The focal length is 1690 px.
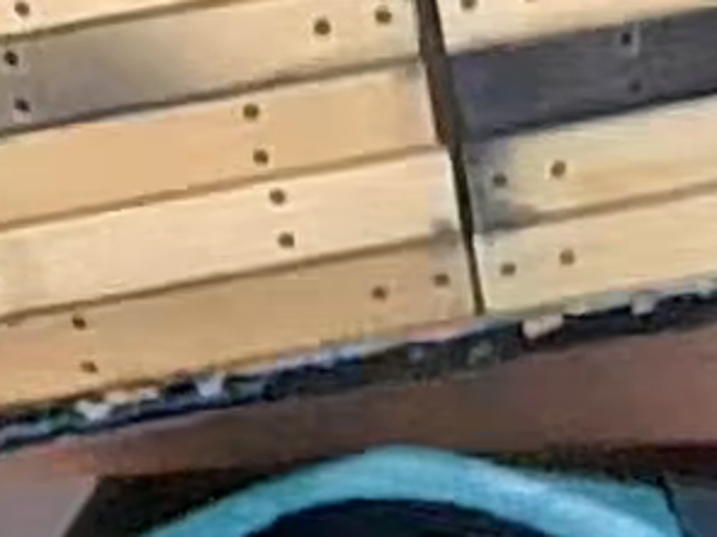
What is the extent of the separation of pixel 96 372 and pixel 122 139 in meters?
0.08

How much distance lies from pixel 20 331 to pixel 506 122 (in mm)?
169

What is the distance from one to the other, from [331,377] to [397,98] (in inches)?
3.73

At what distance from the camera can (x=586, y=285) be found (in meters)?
0.55

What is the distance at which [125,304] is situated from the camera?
1.783 feet

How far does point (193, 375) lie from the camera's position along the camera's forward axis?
21.66 inches

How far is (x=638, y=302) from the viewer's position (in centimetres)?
55.1

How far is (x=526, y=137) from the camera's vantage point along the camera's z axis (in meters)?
0.54

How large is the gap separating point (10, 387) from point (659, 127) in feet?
0.74

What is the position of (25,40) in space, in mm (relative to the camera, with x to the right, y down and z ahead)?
(-104, -71, 521)

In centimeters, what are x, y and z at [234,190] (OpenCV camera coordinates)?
(-3.9, -2.5, 53.4)

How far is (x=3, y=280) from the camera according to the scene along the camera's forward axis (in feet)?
1.76

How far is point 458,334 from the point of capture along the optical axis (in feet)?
1.80

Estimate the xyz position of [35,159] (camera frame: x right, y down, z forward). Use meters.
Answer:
(-0.102, -0.035, 0.531)

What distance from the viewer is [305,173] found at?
53.3 cm

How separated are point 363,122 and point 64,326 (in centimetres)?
11.6

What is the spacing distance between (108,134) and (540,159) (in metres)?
0.14

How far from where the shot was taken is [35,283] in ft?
1.77
